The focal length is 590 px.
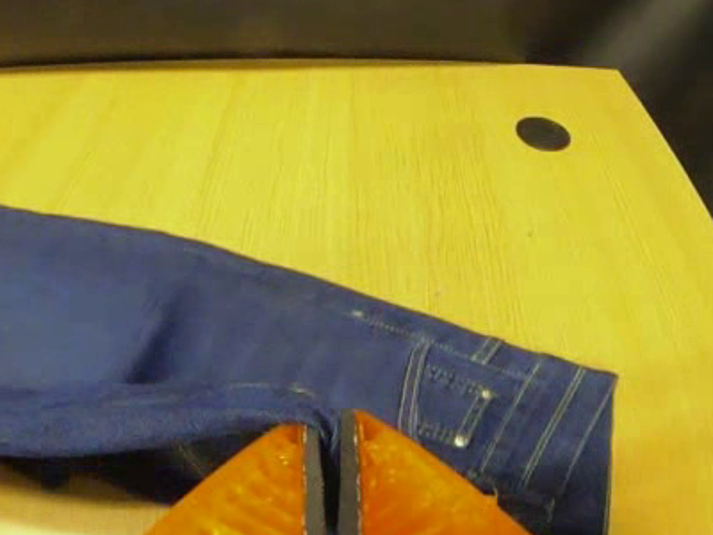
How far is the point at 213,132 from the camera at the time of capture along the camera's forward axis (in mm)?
557

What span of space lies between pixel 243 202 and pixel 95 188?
14.9 cm

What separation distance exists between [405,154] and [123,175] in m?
0.276

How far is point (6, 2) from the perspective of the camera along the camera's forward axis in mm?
513

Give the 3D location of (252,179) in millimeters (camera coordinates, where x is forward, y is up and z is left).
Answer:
(515, 91, 96)

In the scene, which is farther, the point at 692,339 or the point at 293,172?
the point at 293,172

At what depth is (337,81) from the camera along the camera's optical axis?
61.9 cm

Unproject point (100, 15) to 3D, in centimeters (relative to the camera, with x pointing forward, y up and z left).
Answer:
(55.0, 32.0, 29.6)

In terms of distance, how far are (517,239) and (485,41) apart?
0.314m

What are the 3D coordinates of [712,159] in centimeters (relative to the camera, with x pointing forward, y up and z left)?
(71.2, 15.6, -52.6)

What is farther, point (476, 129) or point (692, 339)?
point (476, 129)

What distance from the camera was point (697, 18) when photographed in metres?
0.584

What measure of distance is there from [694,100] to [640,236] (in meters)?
0.380

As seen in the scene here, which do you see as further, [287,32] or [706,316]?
[287,32]

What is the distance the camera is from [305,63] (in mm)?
641

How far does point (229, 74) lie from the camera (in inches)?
24.54

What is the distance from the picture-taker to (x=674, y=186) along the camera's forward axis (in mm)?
515

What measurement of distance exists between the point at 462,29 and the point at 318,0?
0.573ft

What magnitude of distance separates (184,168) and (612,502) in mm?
480

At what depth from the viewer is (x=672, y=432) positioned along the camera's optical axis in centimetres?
34.8

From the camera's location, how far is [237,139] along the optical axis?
1.809 feet
